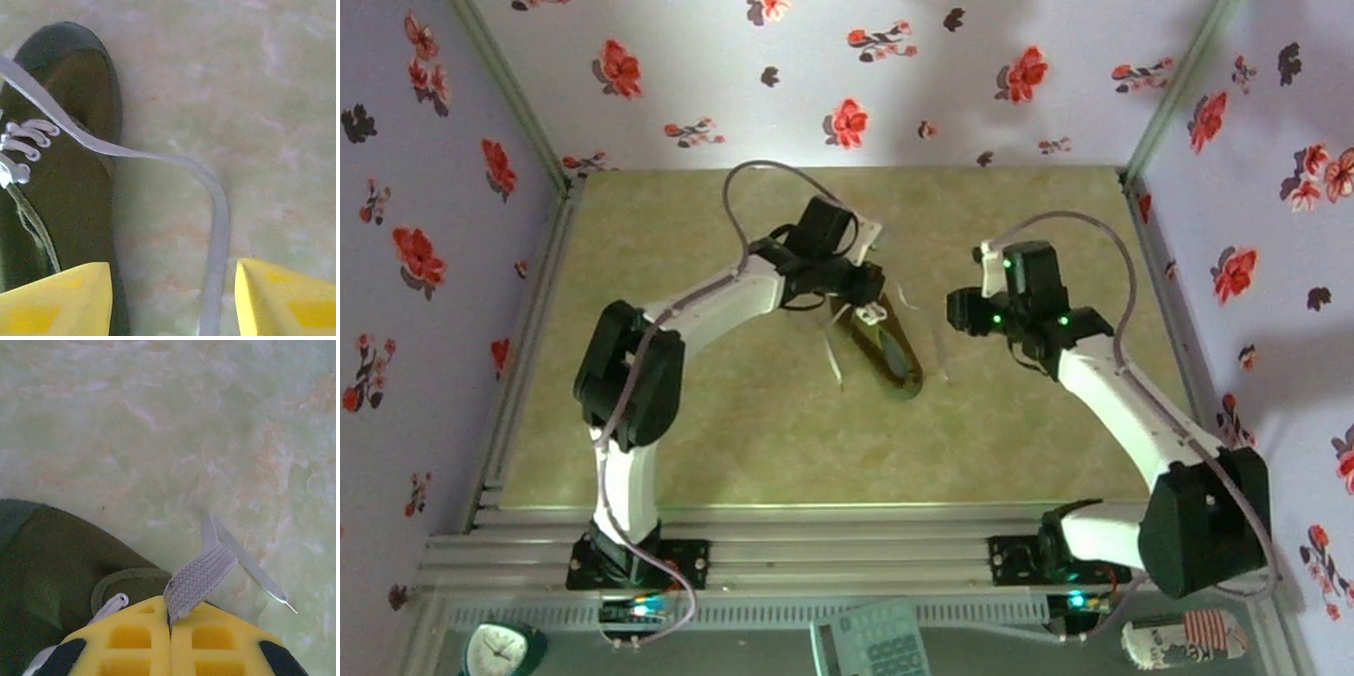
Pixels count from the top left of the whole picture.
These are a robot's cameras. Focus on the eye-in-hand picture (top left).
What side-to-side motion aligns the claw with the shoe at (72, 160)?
Relative to the jaws, the side-to-side position of the shoe at (72, 160) is 6.0 centimetres to the left.
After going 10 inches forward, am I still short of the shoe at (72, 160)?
No.
